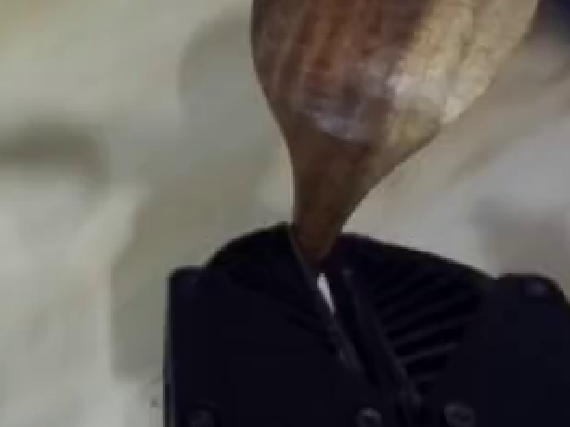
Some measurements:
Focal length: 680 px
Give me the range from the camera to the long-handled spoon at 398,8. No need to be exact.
Maybe 17 cm.
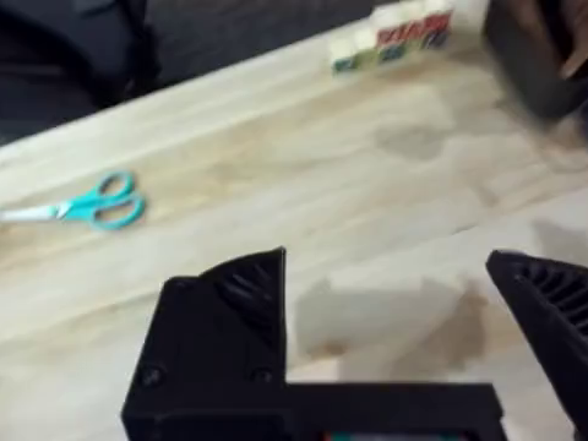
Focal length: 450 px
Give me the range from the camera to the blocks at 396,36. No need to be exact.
Maybe 55 cm.
